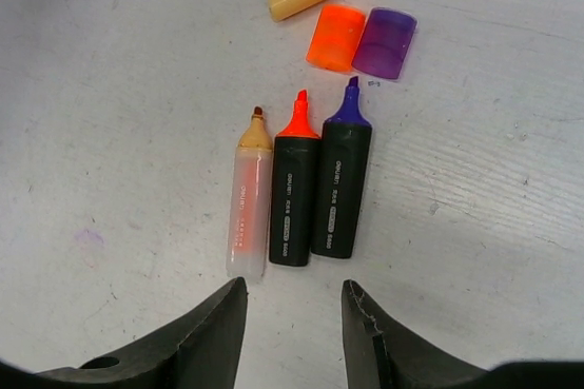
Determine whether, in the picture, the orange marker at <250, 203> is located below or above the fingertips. In the picture, the orange marker at <250, 203> is above the fingertips.
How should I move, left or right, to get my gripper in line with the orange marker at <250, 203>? It's left for the orange marker at <250, 203>.
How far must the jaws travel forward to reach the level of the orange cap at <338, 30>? Close to 0.149 metres.
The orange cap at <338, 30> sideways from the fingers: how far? My estimate is 0.021 metres to the right.
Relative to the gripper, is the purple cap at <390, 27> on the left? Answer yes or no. No
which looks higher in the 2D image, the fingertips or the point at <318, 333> The fingertips are higher in the 2D image.
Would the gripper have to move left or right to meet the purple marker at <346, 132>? It's right for the purple marker at <346, 132>.
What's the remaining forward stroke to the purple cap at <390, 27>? Roughly 0.140 metres.
